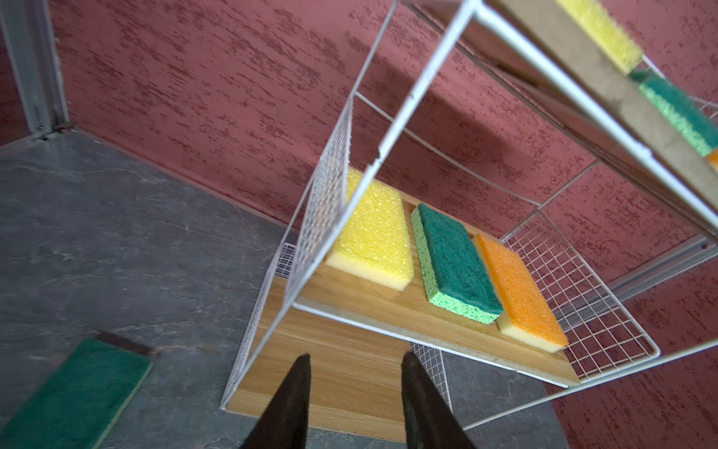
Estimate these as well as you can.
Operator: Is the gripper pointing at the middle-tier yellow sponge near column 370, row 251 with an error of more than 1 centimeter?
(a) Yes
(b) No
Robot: (a)
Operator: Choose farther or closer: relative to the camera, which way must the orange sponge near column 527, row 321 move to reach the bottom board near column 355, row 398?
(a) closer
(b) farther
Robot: (b)
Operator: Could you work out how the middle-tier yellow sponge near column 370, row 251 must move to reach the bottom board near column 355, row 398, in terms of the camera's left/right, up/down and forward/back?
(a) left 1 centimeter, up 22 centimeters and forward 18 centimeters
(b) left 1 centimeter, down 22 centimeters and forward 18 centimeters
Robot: (b)
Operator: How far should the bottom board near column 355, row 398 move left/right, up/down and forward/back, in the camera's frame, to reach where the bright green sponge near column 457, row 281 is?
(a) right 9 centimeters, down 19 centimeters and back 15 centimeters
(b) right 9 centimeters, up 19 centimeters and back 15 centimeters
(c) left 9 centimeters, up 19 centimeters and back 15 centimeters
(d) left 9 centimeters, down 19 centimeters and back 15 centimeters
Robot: (b)
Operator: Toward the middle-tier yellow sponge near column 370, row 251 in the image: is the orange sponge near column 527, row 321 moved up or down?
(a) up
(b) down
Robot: (a)
